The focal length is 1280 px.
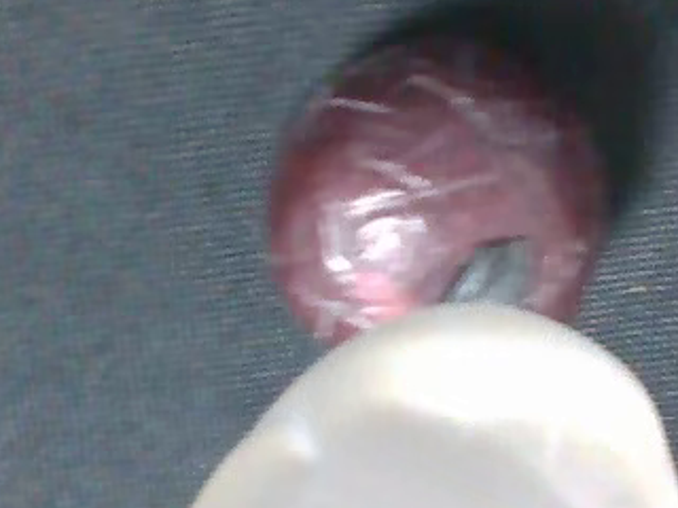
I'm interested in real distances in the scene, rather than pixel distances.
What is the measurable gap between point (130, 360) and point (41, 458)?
3.1 centimetres

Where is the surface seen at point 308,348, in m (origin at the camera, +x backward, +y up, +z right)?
(-0.270, -0.020, -0.006)

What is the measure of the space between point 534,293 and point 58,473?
126 mm

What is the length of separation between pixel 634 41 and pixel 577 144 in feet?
0.137

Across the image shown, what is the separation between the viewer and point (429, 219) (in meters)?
0.203

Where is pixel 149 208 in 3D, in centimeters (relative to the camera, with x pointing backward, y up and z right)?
(-26.1, 0.9, -3.8)

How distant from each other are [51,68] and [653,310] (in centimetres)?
13.0

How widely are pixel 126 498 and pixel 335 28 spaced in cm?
11.4

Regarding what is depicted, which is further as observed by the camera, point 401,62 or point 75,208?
point 75,208

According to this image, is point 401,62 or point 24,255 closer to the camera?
point 401,62

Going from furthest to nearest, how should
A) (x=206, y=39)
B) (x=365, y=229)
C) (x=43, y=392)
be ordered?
(x=43, y=392), (x=206, y=39), (x=365, y=229)

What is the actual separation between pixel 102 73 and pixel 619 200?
0.104 metres

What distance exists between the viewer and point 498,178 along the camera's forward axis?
20.3cm

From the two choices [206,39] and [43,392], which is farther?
[43,392]

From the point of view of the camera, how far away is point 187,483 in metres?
0.283

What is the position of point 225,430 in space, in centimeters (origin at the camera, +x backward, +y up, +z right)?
(-27.8, -3.8, -2.4)

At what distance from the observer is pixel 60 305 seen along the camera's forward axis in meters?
0.270

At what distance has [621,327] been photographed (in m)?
0.264

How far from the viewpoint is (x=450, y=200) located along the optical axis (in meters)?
0.203

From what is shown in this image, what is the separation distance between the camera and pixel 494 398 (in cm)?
10.2

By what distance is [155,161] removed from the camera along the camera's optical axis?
25.8 cm

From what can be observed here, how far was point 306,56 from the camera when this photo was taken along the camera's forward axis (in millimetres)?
249

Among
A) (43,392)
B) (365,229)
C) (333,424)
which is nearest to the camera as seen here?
(333,424)
